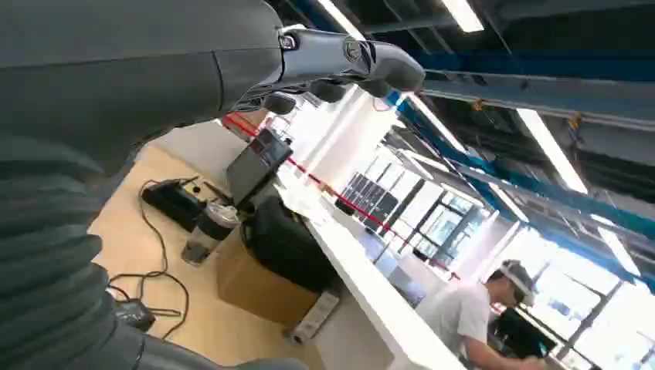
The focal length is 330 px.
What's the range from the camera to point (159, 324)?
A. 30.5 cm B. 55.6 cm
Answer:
B.
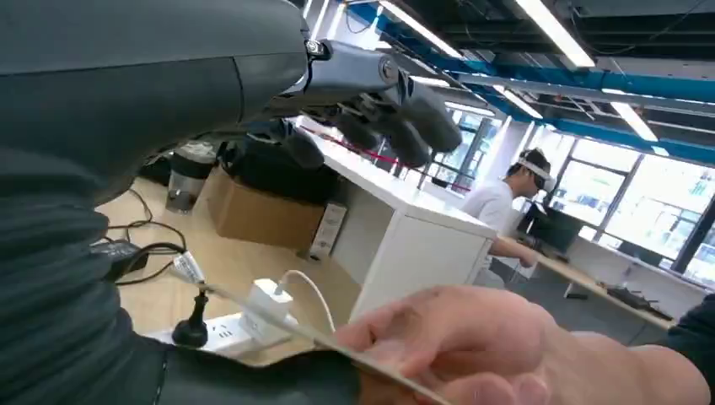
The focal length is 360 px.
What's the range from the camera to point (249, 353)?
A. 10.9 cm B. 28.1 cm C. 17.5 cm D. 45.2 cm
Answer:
D.
